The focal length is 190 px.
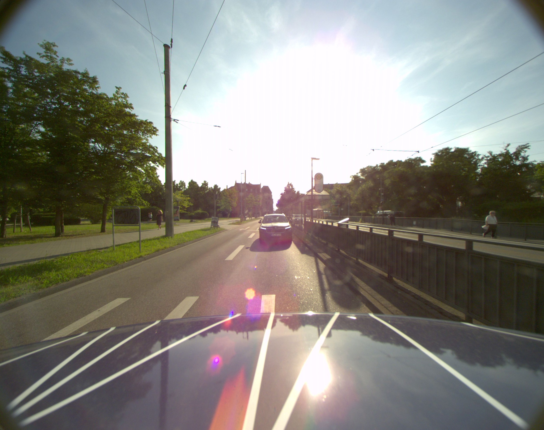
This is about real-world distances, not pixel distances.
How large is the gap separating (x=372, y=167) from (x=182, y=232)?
42.1m

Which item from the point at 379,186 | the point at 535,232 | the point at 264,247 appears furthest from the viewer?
the point at 379,186

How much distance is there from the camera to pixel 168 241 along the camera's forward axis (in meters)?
10.9

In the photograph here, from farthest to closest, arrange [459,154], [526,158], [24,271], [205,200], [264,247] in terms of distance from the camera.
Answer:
[205,200] > [526,158] > [459,154] > [264,247] > [24,271]

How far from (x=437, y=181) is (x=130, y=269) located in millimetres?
37256

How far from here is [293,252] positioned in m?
7.97

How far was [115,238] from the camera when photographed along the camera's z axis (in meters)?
11.4

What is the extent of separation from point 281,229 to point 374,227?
15477 millimetres

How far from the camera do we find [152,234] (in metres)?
14.2

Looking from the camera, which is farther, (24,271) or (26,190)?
(26,190)

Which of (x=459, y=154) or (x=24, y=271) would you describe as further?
(x=459, y=154)

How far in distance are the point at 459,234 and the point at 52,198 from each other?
25721 millimetres

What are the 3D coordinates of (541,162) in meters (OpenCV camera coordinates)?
(33.12, -6.75, 23.57)

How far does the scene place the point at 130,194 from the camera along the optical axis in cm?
1349

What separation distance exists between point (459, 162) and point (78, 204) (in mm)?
43424

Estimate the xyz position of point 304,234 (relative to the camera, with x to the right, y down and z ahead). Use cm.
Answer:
(211, 117, 1270)

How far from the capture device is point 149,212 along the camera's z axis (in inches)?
1349

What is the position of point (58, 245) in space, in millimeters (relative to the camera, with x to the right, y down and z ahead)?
(-9936, 1322, 8823)

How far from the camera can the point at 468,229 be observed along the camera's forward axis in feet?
45.1

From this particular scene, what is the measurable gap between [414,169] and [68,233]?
4188 cm

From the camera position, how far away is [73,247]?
27.6 ft

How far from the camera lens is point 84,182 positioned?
12.6m

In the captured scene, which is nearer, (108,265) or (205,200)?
(108,265)
